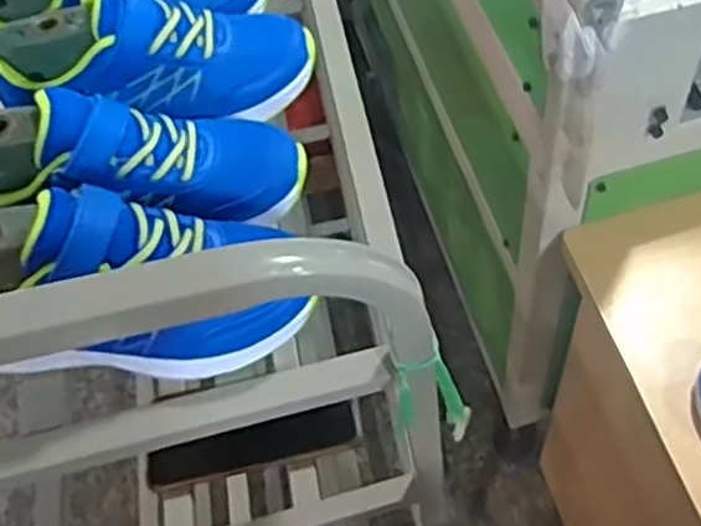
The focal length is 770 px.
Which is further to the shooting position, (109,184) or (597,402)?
(597,402)

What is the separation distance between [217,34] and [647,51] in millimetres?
356

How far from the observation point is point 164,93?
493 millimetres

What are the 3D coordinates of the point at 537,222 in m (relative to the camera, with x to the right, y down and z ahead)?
(0.203, -0.043, 0.816)

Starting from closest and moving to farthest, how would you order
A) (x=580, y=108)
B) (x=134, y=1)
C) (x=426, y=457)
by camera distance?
1. (x=134, y=1)
2. (x=426, y=457)
3. (x=580, y=108)

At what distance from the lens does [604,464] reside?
40.23 inches

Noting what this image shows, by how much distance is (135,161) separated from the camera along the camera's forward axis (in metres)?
0.43

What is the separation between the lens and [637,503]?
3.060ft

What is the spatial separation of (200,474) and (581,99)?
1.420 feet

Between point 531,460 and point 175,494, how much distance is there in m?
0.92

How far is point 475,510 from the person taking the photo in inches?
55.37

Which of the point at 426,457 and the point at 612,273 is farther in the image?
the point at 612,273

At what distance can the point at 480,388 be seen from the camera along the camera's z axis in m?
1.47

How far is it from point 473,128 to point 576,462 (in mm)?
534

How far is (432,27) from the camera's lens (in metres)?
1.06

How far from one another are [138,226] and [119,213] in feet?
0.03

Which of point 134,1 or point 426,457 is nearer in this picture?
point 134,1

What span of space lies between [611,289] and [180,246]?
51.2cm

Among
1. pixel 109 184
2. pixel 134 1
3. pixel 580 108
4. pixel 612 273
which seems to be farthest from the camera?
pixel 612 273

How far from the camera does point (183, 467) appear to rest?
25.49 inches

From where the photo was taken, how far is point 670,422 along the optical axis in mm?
702

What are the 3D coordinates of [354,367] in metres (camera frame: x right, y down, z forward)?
(0.005, 0.055, 0.431)

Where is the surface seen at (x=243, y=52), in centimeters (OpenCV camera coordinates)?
(-6.5, -13.4, 50.2)
